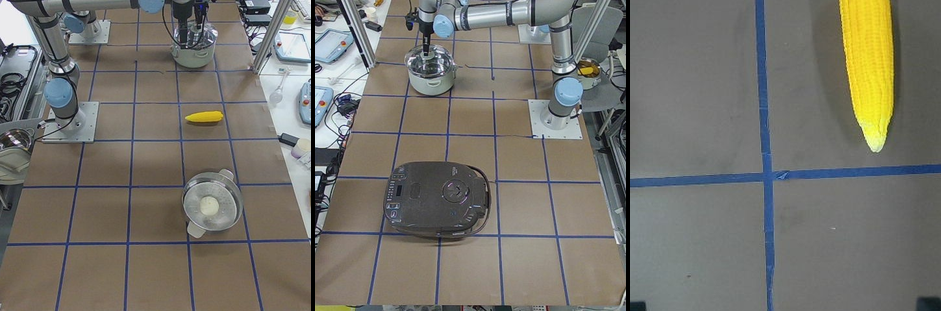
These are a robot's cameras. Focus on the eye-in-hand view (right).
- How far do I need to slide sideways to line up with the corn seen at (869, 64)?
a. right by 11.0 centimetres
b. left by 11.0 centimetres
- a
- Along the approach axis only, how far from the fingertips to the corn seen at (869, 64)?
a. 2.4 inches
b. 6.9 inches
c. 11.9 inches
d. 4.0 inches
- c
